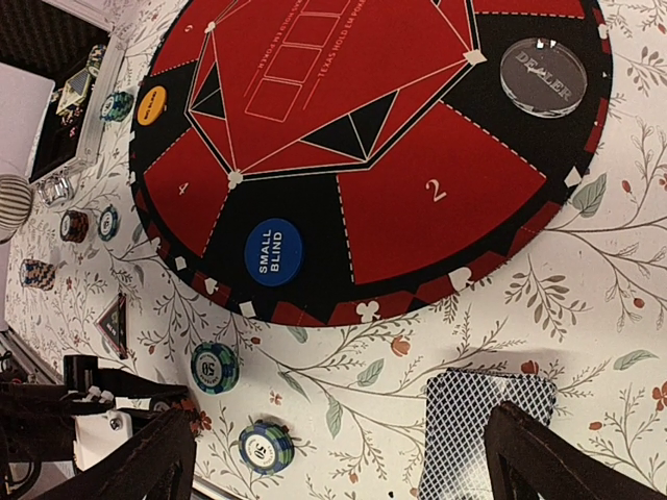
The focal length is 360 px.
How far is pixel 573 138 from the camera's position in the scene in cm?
18.0

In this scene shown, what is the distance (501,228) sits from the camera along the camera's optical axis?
0.193 meters

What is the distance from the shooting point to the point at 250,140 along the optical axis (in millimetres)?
275

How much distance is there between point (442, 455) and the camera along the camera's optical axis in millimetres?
168

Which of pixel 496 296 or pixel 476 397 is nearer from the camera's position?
pixel 476 397

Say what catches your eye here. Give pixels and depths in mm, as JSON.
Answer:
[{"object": "grey-blue-backed cards", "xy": [456, 427], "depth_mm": 167}]

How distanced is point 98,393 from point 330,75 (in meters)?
0.289

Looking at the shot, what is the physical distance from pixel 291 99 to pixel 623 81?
252mm

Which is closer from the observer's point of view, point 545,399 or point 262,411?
point 545,399

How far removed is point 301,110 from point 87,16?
15.61 inches

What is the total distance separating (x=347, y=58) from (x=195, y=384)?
0.293 meters

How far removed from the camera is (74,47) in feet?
1.324

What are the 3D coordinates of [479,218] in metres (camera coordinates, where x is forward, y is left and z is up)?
(0.199, -0.086, 0.018)

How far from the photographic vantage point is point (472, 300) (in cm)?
19.7

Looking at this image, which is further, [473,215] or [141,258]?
[141,258]

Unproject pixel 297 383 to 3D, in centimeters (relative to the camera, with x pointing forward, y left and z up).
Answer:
(23.3, 2.6, -9.4)

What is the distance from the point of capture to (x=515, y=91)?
0.642 feet

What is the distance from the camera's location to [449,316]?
201 millimetres
